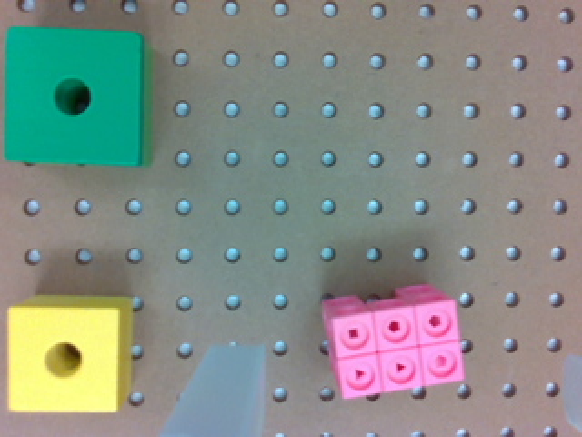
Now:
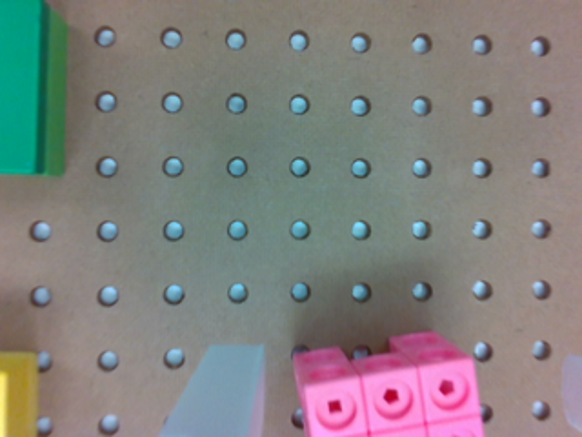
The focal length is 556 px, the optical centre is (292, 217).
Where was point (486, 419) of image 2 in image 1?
[467, 351]
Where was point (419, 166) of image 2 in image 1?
[420, 158]
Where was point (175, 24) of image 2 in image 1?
[234, 48]
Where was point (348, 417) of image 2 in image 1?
[363, 341]
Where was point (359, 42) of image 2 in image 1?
[376, 61]
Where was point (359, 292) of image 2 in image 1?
[372, 254]
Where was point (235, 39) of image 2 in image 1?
[280, 59]
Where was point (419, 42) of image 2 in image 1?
[423, 60]
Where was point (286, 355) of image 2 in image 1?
[316, 301]
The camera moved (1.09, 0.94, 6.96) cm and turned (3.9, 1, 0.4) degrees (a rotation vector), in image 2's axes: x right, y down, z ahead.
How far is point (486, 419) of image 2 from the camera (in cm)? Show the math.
Match in image 1: (467, 351)
Lens distortion: small
Corrected for the turn = (467, 351) rotated by (-3.9, -1, -0.4) degrees = (461, 390)
Shift in y = 390 - 419 = -29 px
Pixels from centre = 390 - 217 = 173 px
Depth = (focal length × move down - pixels from centre × move ahead) / shift = (556 × 0.94 - 173 × 6.96) / (-29) = (522.64 - 1204.08) / (-29) = -681.44 / (-29) = 23.5 cm
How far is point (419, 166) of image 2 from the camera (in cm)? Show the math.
Match in image 1: (420, 158)
Lens distortion: small
Corrected for the turn = (420, 158) rotated by (-3.9, -1, -0.4) degrees = (409, 195)
Shift in y = 195 - 166 = 29 px
Pixels from centre = 195 - 217 = -22 px
Depth = (focal length × move down - pixels from centre × move ahead) / shift = (556 × 0.94 - (-22) × 6.96) / 29 = (522.64 - (-153.12)) / 29 = 675.76 / 29 = 23.3 cm
